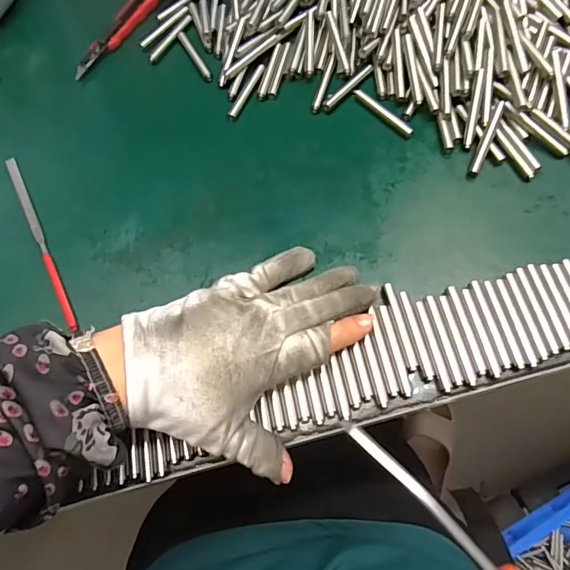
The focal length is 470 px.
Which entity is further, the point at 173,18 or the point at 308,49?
the point at 173,18

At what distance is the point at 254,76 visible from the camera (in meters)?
0.39

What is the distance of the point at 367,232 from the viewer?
0.33m

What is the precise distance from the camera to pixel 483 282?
30.5 cm

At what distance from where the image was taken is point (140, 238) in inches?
13.23

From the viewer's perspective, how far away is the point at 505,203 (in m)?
0.33

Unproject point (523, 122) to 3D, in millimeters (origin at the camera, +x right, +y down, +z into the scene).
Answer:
(177, -121, 346)

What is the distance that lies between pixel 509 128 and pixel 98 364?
0.33 m

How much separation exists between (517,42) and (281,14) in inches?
7.47

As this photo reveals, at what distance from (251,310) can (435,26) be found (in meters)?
0.27

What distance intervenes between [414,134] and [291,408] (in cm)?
23.0

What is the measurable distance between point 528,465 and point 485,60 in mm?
866

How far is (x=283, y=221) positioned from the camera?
1.105 ft

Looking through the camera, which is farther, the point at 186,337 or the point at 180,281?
the point at 180,281

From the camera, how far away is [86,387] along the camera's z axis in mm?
225

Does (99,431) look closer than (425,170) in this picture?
Yes

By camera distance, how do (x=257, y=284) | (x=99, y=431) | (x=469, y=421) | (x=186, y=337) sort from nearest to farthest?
(x=99, y=431) → (x=186, y=337) → (x=257, y=284) → (x=469, y=421)

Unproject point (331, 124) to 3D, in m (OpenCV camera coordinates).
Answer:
(0.038, -0.128, 0.372)

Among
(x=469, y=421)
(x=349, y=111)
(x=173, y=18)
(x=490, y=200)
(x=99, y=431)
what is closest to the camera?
(x=99, y=431)

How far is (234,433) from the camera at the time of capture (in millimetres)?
252

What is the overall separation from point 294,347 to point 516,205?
0.642 ft

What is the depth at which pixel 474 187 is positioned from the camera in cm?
34.2

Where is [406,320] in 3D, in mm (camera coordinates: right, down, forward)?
(77, 23, 297)
